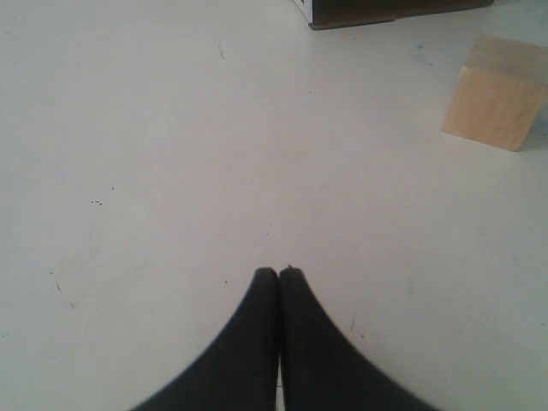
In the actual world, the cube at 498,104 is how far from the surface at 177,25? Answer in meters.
0.341 meters

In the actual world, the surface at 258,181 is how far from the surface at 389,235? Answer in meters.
0.095 meters

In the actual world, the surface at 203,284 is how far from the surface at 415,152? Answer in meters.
0.185 meters

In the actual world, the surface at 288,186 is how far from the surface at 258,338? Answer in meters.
0.212 meters

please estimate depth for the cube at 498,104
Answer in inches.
11.8 inches

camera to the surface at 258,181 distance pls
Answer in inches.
11.5 inches

